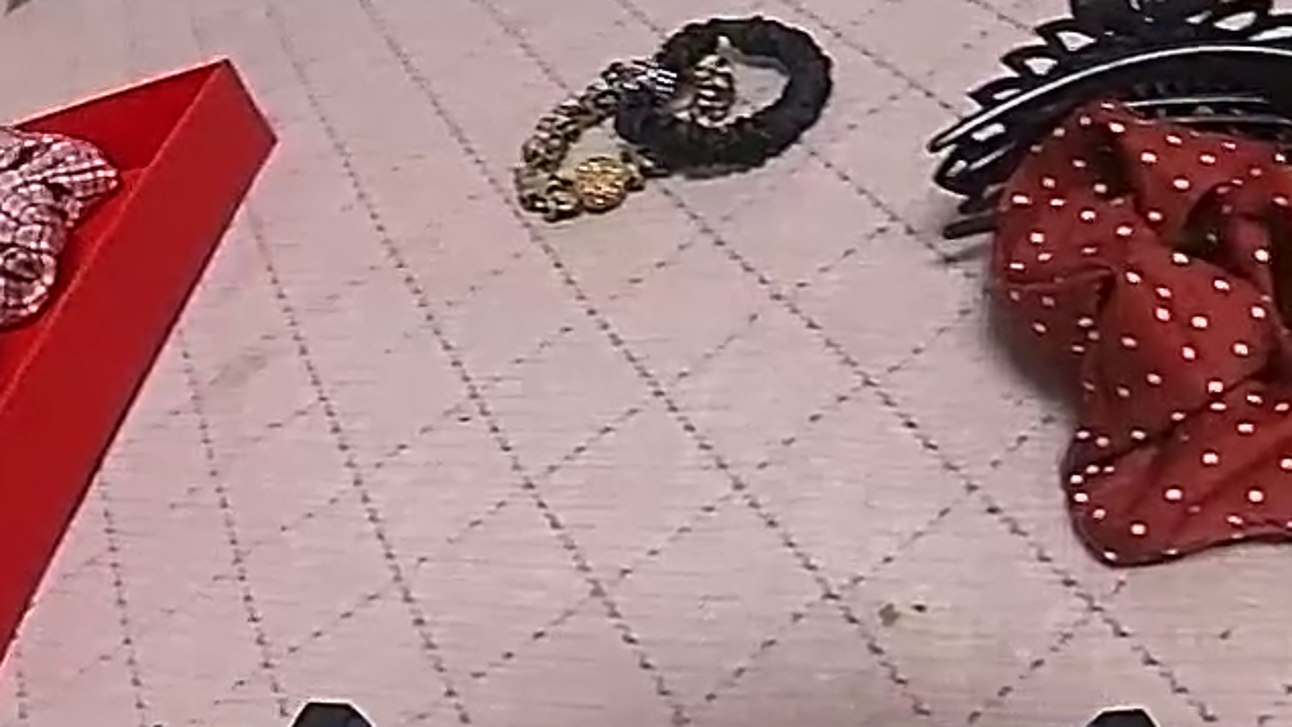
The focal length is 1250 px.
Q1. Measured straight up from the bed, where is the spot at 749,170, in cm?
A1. Its height is 0.0 cm.

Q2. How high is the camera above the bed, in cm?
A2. It's 17.8 cm up.

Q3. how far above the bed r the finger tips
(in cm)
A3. The drop is 6.3 cm.

